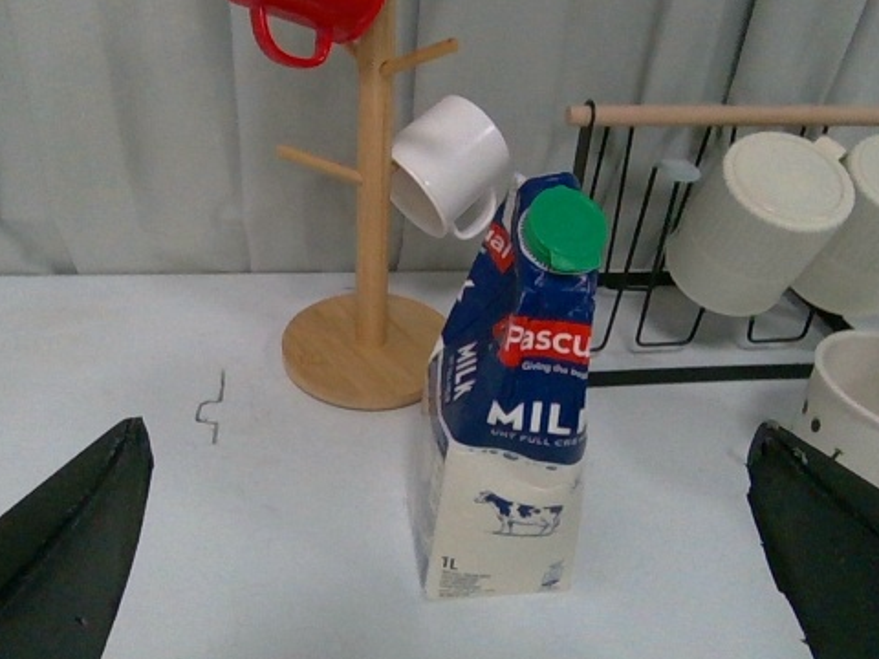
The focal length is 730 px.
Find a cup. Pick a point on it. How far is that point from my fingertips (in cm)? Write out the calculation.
Where the fingertips would meet: pixel (433, 427), depth ≈ 10.2 cm
Cup: pixel (449, 156), depth ≈ 45.3 cm
Ahead = object depth − fingertip depth = 45.3 − 10.2 = 35.1 cm
Right of the fingertips ≈ 4.0 cm
Down from the fingertips ≈ -9.3 cm
Straight-line distance = √(ahead² + right² + down²) = √(35.1² + 4.0² + (-9.3)²) = 36.5 cm
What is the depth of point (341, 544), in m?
0.389
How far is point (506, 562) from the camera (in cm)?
34.0
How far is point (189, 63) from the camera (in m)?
0.496
